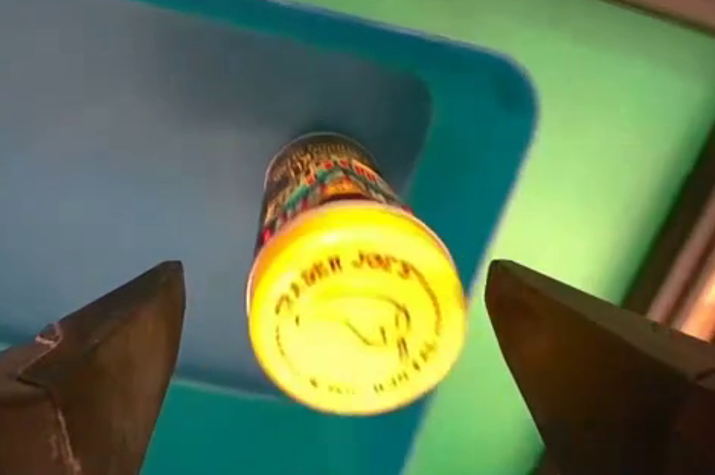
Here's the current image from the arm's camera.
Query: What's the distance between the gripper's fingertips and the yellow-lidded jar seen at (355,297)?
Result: 0.3cm
